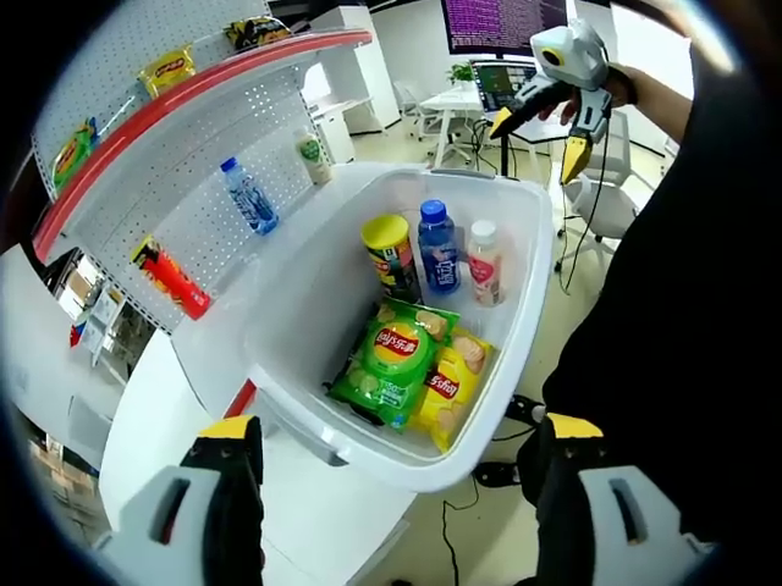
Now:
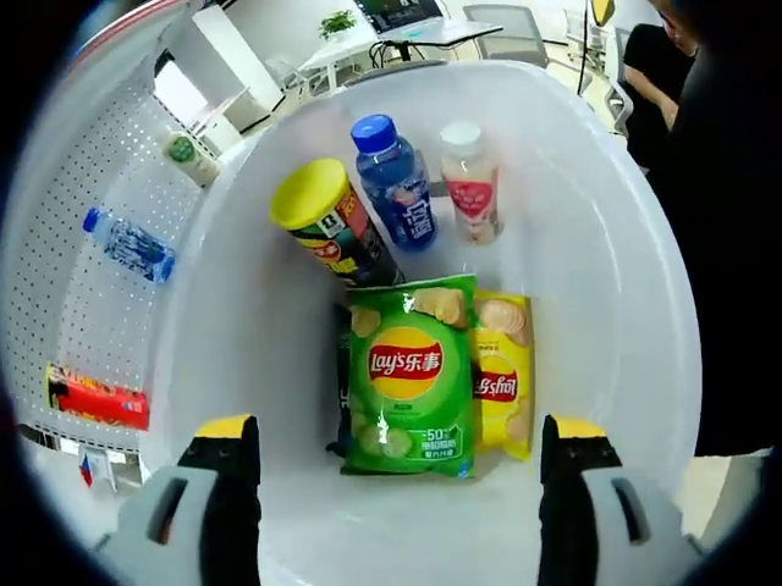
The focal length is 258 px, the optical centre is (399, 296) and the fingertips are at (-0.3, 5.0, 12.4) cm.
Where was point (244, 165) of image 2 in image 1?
[355, 196]
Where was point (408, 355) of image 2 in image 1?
[399, 339]
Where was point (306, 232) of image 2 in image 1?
[375, 252]
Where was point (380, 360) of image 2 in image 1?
[383, 336]
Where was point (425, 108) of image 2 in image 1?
[472, 203]
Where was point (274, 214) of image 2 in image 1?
[362, 234]
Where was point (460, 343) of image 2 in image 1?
[430, 347]
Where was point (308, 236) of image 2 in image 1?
[375, 254]
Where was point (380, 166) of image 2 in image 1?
[430, 232]
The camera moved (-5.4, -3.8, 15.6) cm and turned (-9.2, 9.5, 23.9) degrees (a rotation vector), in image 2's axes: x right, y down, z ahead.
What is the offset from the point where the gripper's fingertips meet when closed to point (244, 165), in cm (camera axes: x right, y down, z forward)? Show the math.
Same point in image 1: (355, 196)
Lens distortion: too large to triangulate
Estimated depth ≈ 19.8 cm
Right of the camera ≈ -15.4 cm
Down from the camera ≈ -13.1 cm
From the fingertips = (right, down, depth) - fingertips = (-15.4, -13.1, 19.8) - (-0.3, 5.0, 12.4) = (-15.1, -18.1, 7.4) cm
Between the fingers? no
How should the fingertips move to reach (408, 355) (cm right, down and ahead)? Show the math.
Same point in image 1: (399, 339)
Lens distortion: small
With the camera's turn undone = (399, 339) rotated by (9.2, -9.5, -23.9) degrees = (366, 304)
Shift in y = 304 - 355 = -51 px
Pixels from centre = 304 - 296 = 8 px
Depth = (focal length * move down - pixels from centre * move ahead) / shift = (258 * (-3.8) - 8 * 15.6) / (-51) = (-980.4 - 124.8) / (-51) = -1105.2 / (-51) = 21.7 cm
Right of the camera = (x - centre x) * depth / focal length = (408 - 399) * 21.7 / 258 = 0.8 cm
Down from the camera = (y - centre y) * depth / focal length = (355 - 296) * 21.7 / 258 = 5.0 cm
From the fingertips = (right, down, depth) - fingertips = (0.8, 5.0, 21.7) - (-0.3, 5.0, 12.4) = (1.1, 0.0, 9.3) cm
Between the fingers? no
